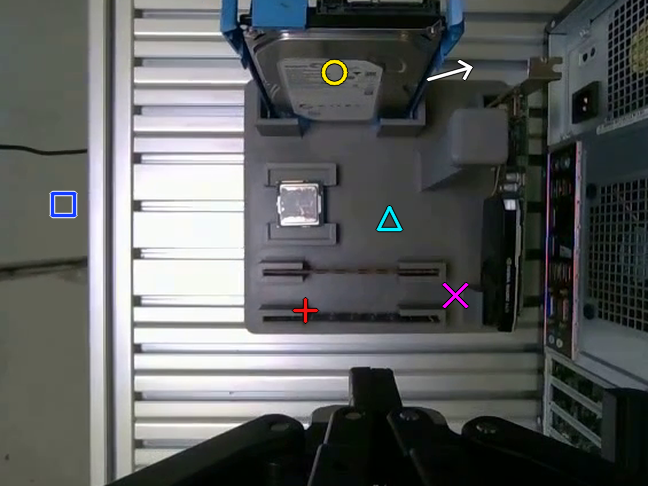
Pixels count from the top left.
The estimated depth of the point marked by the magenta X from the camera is 36.3 cm.
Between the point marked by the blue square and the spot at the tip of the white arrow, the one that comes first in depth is the spot at the tip of the white arrow.
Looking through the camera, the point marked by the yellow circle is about 26.3 cm away.
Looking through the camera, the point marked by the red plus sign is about 36.4 cm away.
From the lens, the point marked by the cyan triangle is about 36.3 cm away.
